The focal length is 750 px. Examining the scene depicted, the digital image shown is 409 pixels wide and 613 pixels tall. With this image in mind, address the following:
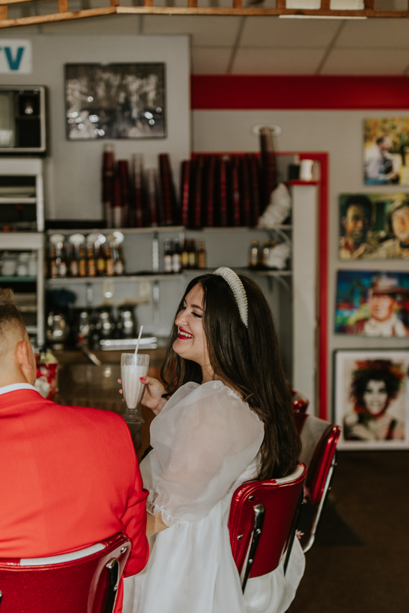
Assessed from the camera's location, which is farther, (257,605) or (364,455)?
(364,455)

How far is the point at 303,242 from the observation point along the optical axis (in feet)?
17.6

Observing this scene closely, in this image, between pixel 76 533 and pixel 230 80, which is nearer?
pixel 76 533

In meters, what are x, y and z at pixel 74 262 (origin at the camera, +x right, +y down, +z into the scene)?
(-0.96, -0.32, 5.56)

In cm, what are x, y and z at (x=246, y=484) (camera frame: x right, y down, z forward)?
(11, 48, 202)

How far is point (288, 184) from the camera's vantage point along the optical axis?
18.0ft

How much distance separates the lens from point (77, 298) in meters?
5.89

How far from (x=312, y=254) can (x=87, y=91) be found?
2166 mm

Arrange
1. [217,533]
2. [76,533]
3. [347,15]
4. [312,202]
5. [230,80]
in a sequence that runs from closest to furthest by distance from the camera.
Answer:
[76,533]
[217,533]
[347,15]
[312,202]
[230,80]

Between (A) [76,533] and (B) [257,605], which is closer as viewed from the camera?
(A) [76,533]

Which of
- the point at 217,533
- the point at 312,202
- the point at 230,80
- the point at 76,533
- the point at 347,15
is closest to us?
the point at 76,533

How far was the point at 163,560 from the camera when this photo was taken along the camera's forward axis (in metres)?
2.05

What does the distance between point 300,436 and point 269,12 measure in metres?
1.71

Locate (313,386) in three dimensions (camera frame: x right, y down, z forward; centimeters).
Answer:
(79, 59, 545)

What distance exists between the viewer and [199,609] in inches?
78.6

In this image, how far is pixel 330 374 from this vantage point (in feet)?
22.0

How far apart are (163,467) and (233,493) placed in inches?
8.1

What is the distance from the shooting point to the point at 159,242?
19.2ft

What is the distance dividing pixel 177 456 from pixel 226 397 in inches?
8.6

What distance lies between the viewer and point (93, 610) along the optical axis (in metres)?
1.63

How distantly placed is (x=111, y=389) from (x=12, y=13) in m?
3.48

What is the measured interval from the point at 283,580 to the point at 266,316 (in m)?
0.86

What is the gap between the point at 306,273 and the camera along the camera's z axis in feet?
17.6
